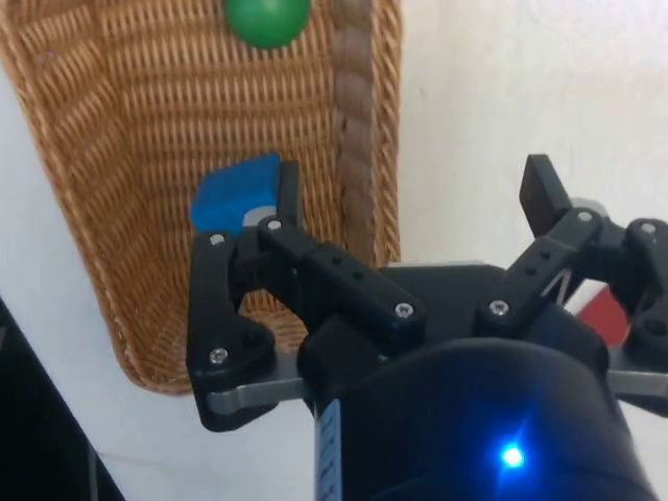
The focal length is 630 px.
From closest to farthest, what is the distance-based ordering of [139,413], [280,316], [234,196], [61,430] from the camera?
1. [234,196]
2. [280,316]
3. [139,413]
4. [61,430]

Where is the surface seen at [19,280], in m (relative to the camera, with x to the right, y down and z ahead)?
(-0.235, 0.014, 0.474)

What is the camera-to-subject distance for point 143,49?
353 millimetres

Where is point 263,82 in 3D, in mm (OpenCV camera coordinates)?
(-41, -102, 364)

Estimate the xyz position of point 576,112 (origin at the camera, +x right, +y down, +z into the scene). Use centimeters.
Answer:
(14.6, -9.1, 38.8)

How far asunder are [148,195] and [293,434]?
0.903 feet

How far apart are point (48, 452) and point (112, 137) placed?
136.3 cm

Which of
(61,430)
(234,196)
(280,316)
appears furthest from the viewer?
(61,430)

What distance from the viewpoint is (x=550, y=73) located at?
0.37 m

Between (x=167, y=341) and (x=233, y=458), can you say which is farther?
(x=233, y=458)

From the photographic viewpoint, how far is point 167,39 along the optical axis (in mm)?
351

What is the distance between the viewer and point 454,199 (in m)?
0.43

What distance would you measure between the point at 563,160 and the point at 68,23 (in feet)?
0.98

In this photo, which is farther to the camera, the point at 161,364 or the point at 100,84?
the point at 161,364

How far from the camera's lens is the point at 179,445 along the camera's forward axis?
0.59 metres

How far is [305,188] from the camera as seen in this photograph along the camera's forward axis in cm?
40.4

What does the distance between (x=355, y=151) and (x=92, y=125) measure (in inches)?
5.81

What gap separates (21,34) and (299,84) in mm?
142

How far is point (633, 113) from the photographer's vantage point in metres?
0.39

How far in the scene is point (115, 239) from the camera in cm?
38.9

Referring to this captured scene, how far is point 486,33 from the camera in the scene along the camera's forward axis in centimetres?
36.0

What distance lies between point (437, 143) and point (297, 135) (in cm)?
8.9

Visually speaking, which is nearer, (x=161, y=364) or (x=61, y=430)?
(x=161, y=364)
